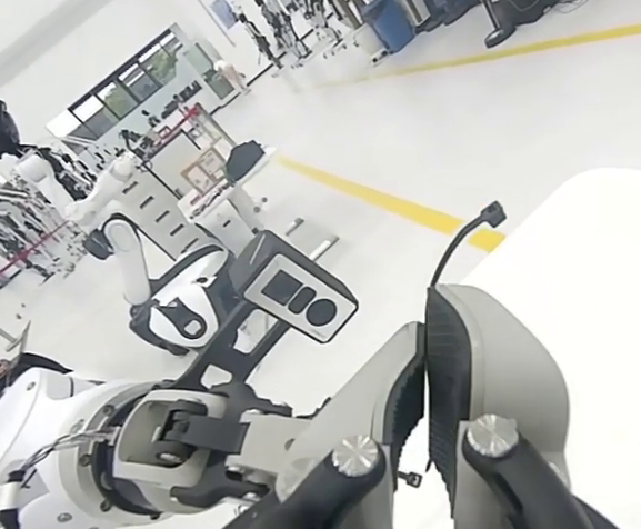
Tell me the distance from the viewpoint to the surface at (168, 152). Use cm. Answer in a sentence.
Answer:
The camera sees the surface at (168, 152) at a depth of 323 cm.
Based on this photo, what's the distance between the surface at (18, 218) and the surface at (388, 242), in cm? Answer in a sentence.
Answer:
Measured in 3D, the distance from the surface at (18, 218) to the surface at (388, 242) is 480 cm.
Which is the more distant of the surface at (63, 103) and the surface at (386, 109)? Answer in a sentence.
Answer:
As for the surface at (63, 103) and the surface at (386, 109), the farther away is the surface at (63, 103).
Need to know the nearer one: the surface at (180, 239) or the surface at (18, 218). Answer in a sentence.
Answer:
Weighing the surface at (180, 239) against the surface at (18, 218) for camera distance, the nearer is the surface at (180, 239).
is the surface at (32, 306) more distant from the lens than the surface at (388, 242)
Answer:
yes
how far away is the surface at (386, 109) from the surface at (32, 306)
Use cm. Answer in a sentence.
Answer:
The 3D distance between the surface at (32, 306) and the surface at (386, 109) comes to 426 cm.
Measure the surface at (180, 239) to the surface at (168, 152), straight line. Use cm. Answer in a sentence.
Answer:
Going straight from the surface at (180, 239) to the surface at (168, 152) covers 59 cm.
